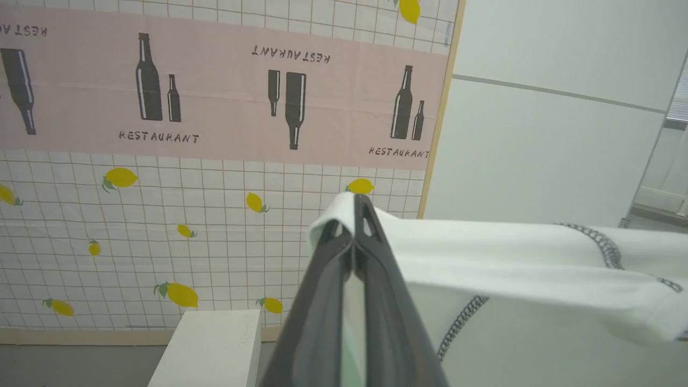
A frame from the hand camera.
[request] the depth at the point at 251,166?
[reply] 67.3 centimetres, roughly.
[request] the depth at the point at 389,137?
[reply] The camera is 70.4 centimetres from the point at 389,137.
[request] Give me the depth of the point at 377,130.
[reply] 69.3 centimetres or so.
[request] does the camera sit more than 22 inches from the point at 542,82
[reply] yes
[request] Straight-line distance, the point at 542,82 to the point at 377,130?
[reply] My estimate is 63.5 centimetres.
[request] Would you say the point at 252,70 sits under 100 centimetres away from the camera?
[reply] yes
